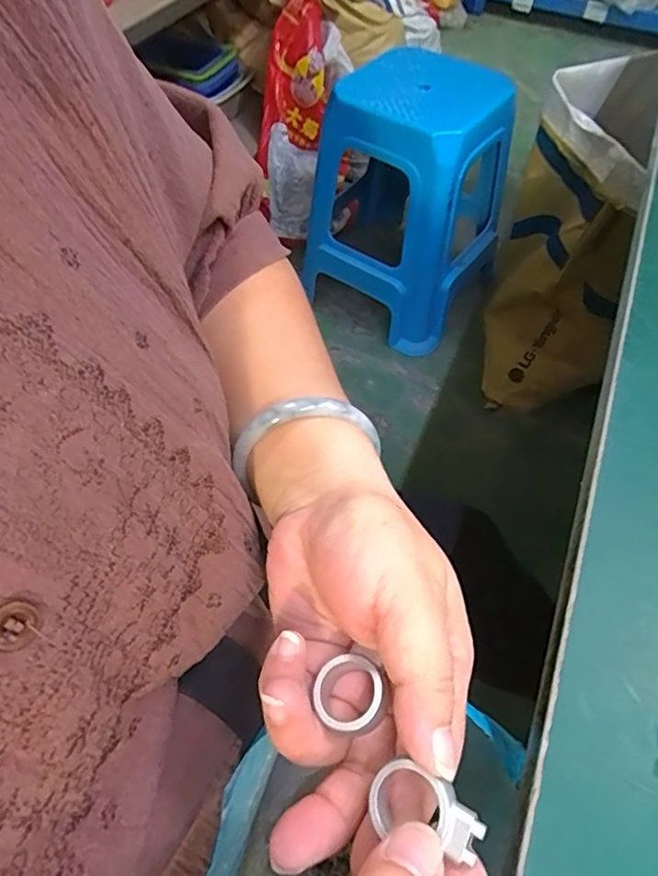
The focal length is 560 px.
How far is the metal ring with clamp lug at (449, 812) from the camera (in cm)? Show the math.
Opposite edges: (369, 791), (486, 830)
Real size ≈ 3.7 cm
Size in the image = √((486 - 369)² + (830 - 791)²) = 123 px
Depth = focal length × real size / size in the image = 560 × 3.7 / 123 = 16.8 cm
